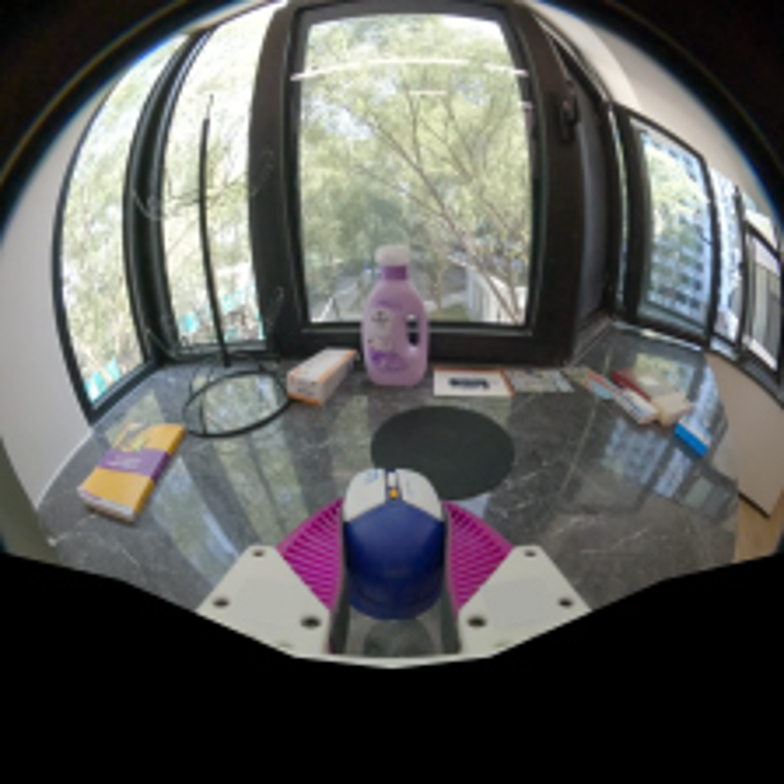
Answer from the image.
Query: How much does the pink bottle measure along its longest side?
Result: I'd guess 26.2cm.
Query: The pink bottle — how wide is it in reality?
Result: Just about 11.2cm.
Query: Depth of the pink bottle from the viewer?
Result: The depth is 58.9cm.
